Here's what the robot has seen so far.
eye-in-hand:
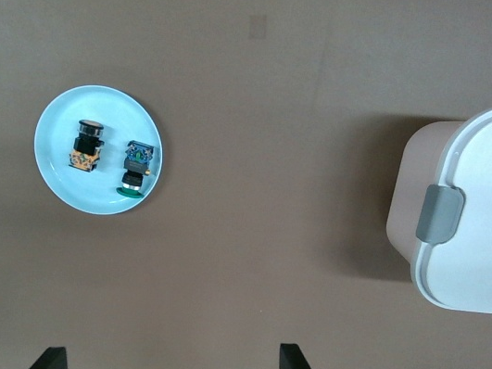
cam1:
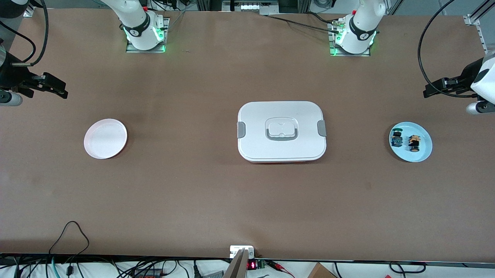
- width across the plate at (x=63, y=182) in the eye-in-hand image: 18.5 centimetres
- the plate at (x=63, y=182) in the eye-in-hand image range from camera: 54.3 centimetres
